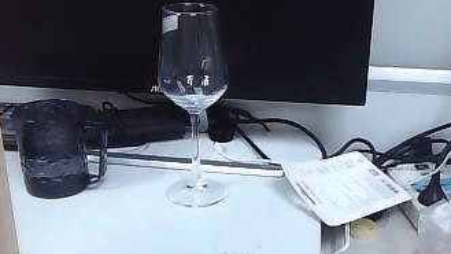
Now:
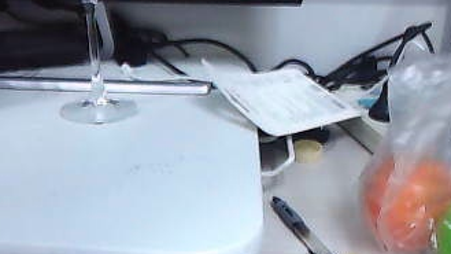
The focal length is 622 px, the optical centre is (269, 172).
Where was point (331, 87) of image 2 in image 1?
[388, 166]
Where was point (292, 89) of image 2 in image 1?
[353, 175]
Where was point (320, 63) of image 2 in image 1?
[381, 140]
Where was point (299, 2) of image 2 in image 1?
[363, 103]
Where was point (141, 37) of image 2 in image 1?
[230, 114]
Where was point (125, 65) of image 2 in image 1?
[217, 143]
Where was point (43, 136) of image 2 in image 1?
[154, 218]
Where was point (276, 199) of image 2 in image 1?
out of view
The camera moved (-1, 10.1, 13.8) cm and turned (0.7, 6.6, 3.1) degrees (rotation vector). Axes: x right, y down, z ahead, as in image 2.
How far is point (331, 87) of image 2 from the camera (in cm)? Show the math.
Same point in image 1: (388, 166)
Lens distortion: small
With the camera's turn undone = (388, 166) rotated by (-0.7, -6.6, -3.1) degrees = (315, 169)
Disparity in y = 169 - 87 = 82 px
Pixels from centre = 169 - 172 = -3 px
Depth = (focal length × move down - pixels from centre × move ahead) / disparity = (622 × 10.1 - (-3) × 13.8) / 82 = (6282.2 - (-41.4)) / 82 = 6323.6 / 82 = 77.1 cm
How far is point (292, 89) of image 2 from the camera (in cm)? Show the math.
Same point in image 1: (353, 175)
Lens distortion: small
With the camera's turn undone = (353, 175) rotated by (-0.7, -6.6, -3.1) degrees = (281, 180)
Disparity in y = 180 - 89 = 91 px
Pixels from centre = 180 - 172 = 8 px
Depth = (focal length × move down - pixels from centre × move ahead) / disparity = (622 × 10.1 - 8 × 13.8) / 91 = (6282.2 - 110.4) / 91 = 6171.8 / 91 = 67.8 cm
